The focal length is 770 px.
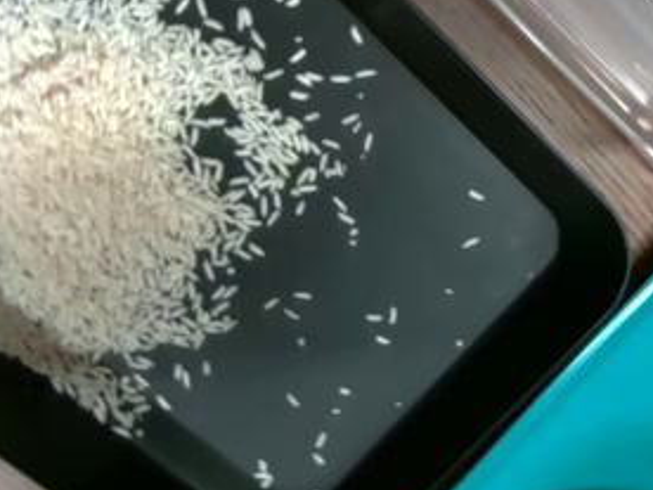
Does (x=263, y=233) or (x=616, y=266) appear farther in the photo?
(x=263, y=233)

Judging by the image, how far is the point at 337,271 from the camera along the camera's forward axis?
0.276 m

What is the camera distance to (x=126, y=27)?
0.258m

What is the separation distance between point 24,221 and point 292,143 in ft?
0.304

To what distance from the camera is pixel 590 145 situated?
27.4 cm

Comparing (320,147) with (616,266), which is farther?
(320,147)

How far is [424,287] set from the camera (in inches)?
10.92

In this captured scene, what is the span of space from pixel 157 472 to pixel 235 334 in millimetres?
61

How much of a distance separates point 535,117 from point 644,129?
0.039 metres

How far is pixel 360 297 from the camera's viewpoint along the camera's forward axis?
10.93 inches

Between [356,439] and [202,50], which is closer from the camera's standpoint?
[202,50]

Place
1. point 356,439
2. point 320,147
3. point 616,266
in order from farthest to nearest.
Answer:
1. point 356,439
2. point 320,147
3. point 616,266

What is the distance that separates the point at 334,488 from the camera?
0.954 ft

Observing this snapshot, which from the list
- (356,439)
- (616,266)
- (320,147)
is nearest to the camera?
(616,266)

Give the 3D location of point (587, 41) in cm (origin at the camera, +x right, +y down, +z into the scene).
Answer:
(9.0, -6.9, 26.0)

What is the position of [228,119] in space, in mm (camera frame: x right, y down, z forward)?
(-32, -41, 264)

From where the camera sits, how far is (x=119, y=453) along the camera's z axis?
0.286 metres

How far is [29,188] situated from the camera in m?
0.265

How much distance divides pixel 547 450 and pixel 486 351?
0.050 meters

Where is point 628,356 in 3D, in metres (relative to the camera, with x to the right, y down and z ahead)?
(0.116, 0.042, 0.283)

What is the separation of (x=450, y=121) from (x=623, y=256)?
0.074m

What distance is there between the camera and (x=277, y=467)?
0.951ft

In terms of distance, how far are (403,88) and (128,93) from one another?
90mm
